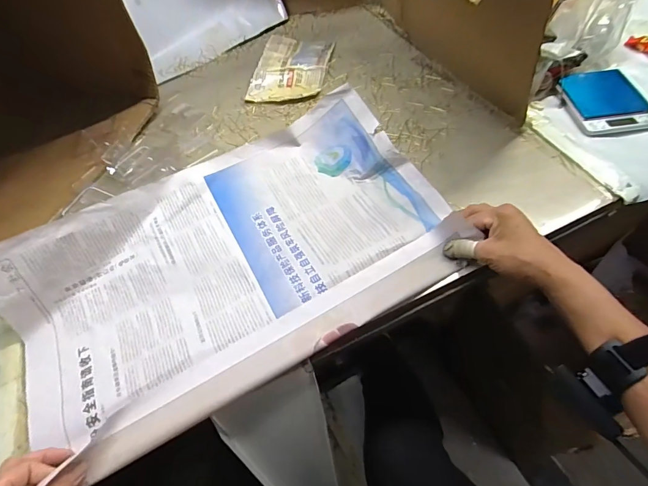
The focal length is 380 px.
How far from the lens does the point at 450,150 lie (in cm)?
56.9

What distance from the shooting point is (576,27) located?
0.580m

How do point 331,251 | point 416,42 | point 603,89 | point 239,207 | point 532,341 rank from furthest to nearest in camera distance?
point 532,341, point 416,42, point 603,89, point 239,207, point 331,251

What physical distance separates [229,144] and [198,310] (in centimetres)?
31.1

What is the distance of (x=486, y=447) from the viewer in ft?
3.322

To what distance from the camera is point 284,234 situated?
1.682ft

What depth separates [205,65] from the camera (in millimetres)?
799

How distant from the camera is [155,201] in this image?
531 millimetres

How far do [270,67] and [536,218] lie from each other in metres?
0.544

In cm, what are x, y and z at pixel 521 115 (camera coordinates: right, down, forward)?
(29.3, -18.9, 55.5)

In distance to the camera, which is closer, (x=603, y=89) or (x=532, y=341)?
(x=603, y=89)

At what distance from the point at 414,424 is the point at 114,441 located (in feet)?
1.211

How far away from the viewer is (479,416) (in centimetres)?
103.8

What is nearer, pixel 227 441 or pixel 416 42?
pixel 227 441

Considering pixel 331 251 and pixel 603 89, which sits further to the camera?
pixel 603 89

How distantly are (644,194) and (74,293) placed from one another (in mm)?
745

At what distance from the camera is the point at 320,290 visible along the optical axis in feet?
1.458

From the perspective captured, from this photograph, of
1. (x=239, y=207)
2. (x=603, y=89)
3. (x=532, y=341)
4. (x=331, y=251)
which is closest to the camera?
(x=331, y=251)

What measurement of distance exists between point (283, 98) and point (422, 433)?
58.9 cm

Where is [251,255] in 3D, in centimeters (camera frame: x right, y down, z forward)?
(-9.4, 1.6, 49.7)

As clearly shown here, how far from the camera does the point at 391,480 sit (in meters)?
0.516

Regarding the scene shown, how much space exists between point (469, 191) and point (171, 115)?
54.3 cm

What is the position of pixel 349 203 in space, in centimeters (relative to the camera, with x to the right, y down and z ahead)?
(3.6, -5.6, 52.9)
